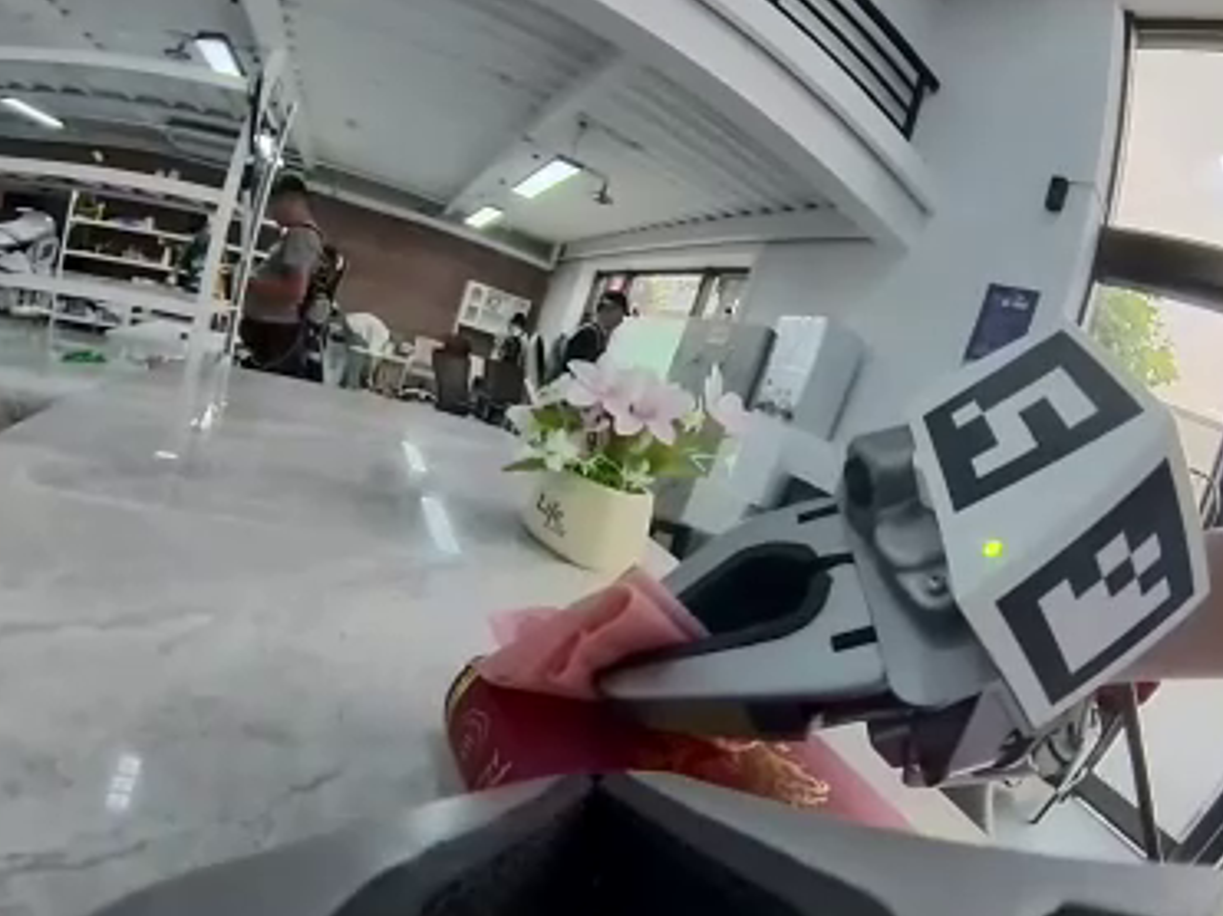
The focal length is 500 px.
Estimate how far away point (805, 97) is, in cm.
187.7
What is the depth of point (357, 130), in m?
3.65
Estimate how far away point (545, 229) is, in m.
4.99
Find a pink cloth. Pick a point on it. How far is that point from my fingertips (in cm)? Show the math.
Where the fingertips would meet: at (618, 760), depth ≈ 11.0 cm
Pink cloth: at (555, 650), depth ≈ 17.8 cm
Ahead = object depth − fingertip depth = 17.8 − 11.0 = 6.8 cm
Right of the fingertips ≈ -1.8 cm
Down from the fingertips ≈ -1.0 cm
Straight-line distance = √(ahead² + right² + down²) = √(6.8² + (-1.8)² + (-1.0)²) = 7.1 cm
